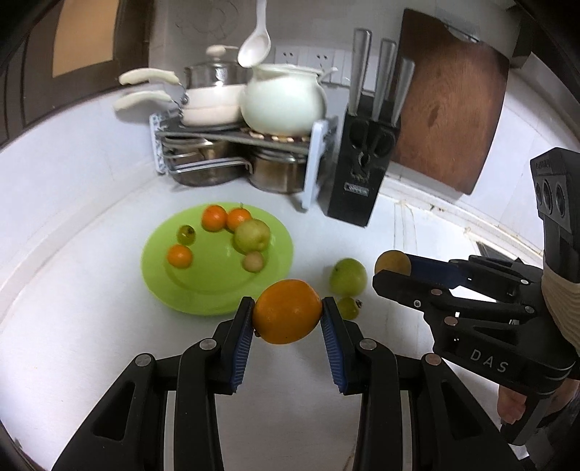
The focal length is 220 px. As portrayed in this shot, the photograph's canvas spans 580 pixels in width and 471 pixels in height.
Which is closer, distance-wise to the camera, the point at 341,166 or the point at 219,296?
the point at 219,296

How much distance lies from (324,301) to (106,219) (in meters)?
0.472

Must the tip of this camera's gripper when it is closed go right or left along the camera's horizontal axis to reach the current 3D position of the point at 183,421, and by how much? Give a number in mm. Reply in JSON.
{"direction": "left", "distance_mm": 27}

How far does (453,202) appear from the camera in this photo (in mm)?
452

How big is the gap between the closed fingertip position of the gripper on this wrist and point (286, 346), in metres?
0.120

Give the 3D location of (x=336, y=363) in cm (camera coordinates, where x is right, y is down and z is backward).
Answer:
(1.9, 4.6, -7.7)

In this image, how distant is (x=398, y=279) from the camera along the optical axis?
128 mm

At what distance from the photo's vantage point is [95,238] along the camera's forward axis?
0.308 metres

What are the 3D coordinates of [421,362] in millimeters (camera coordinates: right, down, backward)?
(50, 43, -64)

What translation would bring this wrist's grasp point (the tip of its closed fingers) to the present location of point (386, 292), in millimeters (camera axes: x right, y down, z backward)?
(66, -4, -5)

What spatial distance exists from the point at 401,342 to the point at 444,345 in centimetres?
19.3

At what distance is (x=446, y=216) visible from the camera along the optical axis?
0.469 m

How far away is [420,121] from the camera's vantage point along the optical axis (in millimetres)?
360

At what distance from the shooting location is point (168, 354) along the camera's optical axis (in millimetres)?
197

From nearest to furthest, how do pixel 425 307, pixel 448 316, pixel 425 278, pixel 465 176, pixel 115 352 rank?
pixel 448 316 → pixel 425 307 → pixel 425 278 → pixel 115 352 → pixel 465 176

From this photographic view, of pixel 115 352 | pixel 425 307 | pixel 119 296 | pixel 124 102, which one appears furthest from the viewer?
pixel 124 102

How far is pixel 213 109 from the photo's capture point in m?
0.362

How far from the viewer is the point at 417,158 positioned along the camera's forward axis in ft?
1.352

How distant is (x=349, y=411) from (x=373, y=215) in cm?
37.1

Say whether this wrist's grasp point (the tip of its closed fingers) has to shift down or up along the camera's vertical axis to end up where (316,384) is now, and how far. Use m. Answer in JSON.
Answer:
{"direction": "down", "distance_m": 0.107}

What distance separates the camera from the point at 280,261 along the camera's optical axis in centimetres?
29.6

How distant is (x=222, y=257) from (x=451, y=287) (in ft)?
0.907

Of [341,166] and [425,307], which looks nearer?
[425,307]

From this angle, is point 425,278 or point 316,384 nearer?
point 425,278

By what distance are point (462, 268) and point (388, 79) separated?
0.249 m

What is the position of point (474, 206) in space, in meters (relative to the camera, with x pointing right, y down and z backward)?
(0.493, -0.104, -0.426)

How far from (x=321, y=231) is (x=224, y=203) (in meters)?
0.179
